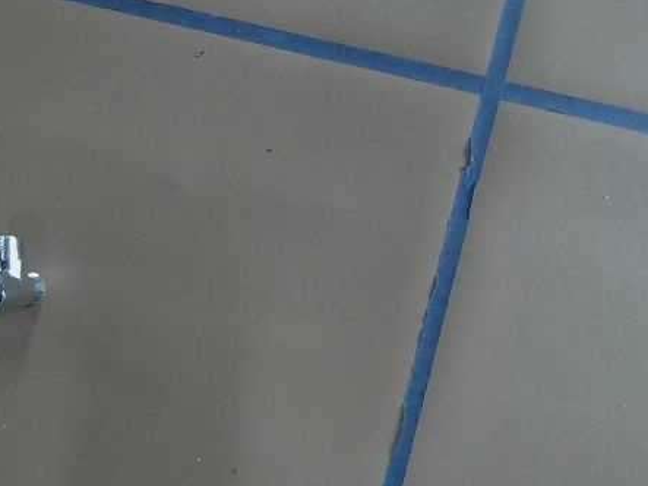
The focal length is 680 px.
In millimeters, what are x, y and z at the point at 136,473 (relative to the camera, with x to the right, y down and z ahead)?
(-104, 128, 364)

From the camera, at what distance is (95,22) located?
1.224 feet

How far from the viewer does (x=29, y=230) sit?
0.368 meters

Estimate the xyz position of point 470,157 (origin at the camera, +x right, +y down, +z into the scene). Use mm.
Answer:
(79, -46, 377)

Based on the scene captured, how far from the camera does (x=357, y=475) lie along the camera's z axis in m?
0.368

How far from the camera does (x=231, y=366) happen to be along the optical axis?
36.8 centimetres

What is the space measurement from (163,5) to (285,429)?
244 millimetres

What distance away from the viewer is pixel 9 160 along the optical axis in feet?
1.210

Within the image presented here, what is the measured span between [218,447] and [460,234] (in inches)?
6.95

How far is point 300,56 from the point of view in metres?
0.376

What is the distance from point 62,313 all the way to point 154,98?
13.0 centimetres

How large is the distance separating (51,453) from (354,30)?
0.944ft

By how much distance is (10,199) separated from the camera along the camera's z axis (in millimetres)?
368

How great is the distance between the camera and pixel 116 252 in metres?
0.369

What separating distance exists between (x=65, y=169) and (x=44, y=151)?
0.050 ft

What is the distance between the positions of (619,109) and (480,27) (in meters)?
0.087

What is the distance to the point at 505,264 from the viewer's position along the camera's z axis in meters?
0.375

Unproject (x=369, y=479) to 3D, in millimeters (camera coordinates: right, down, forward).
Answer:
(25, 130, 368)
